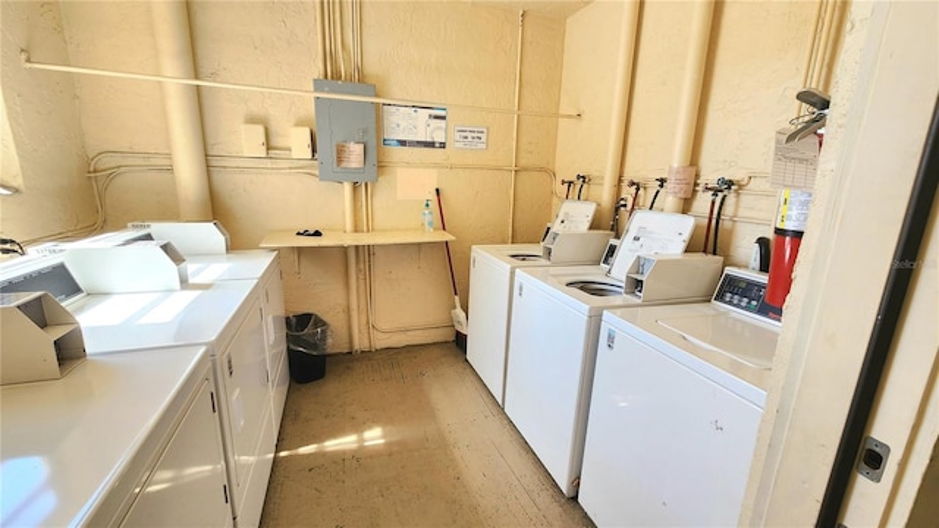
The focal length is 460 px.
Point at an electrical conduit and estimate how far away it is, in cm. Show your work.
Location: (515, 119)
Edges: (509, 242), (521, 11)
Size in pixels = sqrt((521 - 509)^2 + (242 - 11)^2) = 231 px
Actual size ≈ 179.2 cm
Depth = focal length * actual size / size in pixels = 460 * 179.2 / 231 = 356.8 cm
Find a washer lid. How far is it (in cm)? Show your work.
Location: (728, 336)
Edges: (658, 319), (775, 348)
Size in pixels = sqrt((775 - 658)^2 + (348 - 319)^2) = 121 px
Actual size ≈ 46.5 cm
Depth = focal length * actual size / size in pixels = 460 * 46.5 / 121 = 176.8 cm
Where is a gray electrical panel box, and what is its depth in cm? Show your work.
Location: (346, 132)
Edges: (339, 81), (352, 181)
Size in pixels = sqrt((352 - 339)^2 + (181 - 81)^2) = 101 px
Actual size ≈ 69.9 cm
Depth = focal length * actual size / size in pixels = 460 * 69.9 / 101 = 318.4 cm
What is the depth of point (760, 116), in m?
2.175
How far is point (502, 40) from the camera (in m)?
3.461
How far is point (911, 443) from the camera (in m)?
0.817
